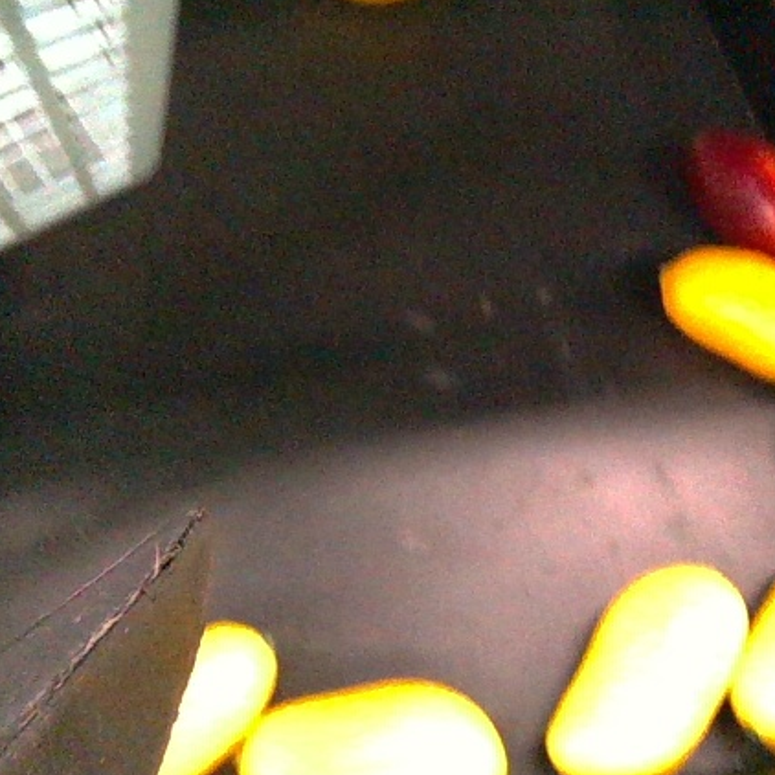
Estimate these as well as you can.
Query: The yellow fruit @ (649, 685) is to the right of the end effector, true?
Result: yes
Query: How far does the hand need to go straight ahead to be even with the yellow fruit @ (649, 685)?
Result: 14.8 centimeters
